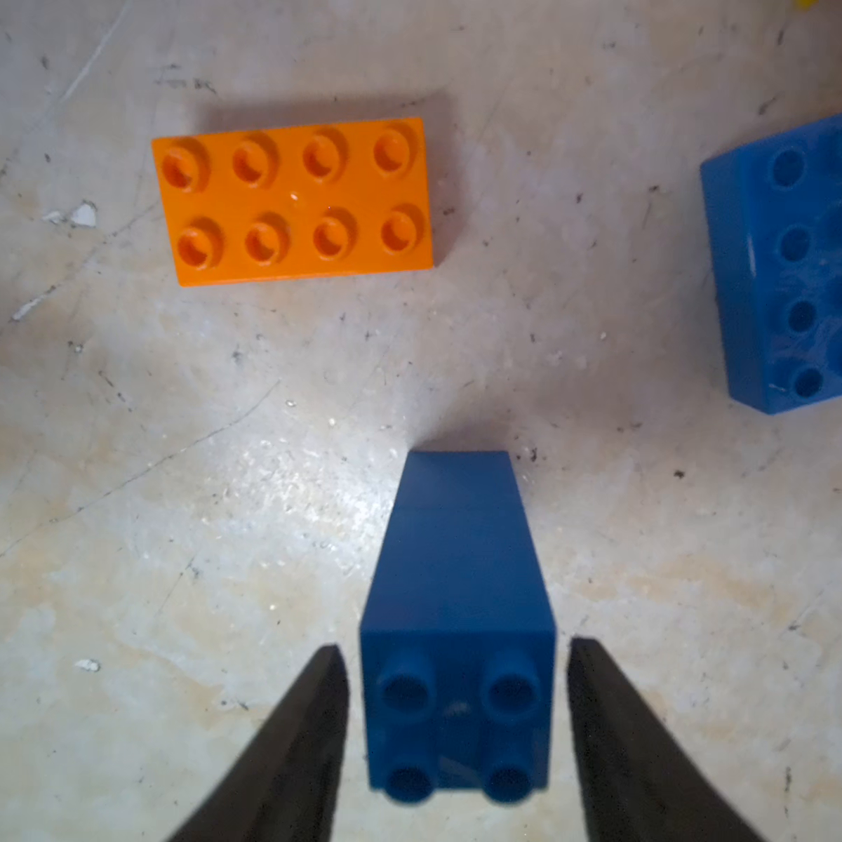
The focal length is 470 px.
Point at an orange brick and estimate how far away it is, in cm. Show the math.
Pixel: (310, 200)
Edges: (165, 212), (427, 193)
Size in the image = √((427 − 165)² + (212 − 193)²) = 263 px
Real size ≈ 6.4 cm
Distance from the camera = focal length × real size ÷ size in the image = 470 × 6.4 ÷ 263 = 11.4 cm
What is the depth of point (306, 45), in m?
0.124
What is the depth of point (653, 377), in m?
0.145
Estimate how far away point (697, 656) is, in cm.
16.9
